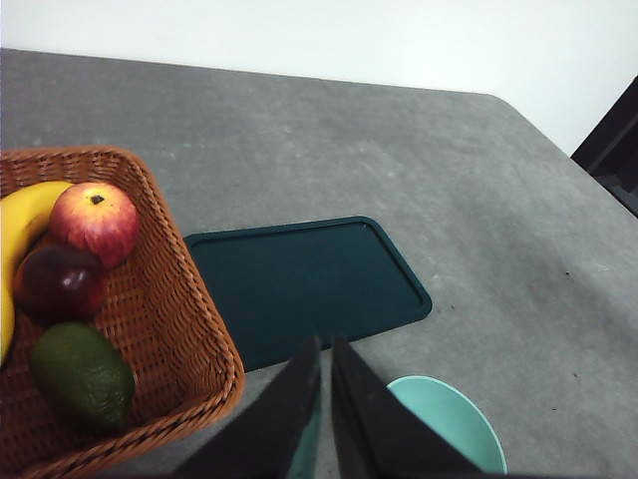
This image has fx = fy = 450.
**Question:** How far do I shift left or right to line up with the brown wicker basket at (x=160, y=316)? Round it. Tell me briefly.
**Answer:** 6 inches left, approximately.

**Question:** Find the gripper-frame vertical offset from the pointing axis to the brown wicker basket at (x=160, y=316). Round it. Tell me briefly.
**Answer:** Go 5 inches down.

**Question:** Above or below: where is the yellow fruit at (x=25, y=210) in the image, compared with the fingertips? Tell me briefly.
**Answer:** The yellow fruit at (x=25, y=210) appears above the fingertips in the image.

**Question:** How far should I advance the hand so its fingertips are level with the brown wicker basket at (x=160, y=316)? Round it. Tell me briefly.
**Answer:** 9 inches.

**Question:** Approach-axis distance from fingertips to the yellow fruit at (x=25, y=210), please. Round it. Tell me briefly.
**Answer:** Around 10 inches forward.

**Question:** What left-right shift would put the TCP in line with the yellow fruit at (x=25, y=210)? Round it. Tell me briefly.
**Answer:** For the yellow fruit at (x=25, y=210): 10 inches left.

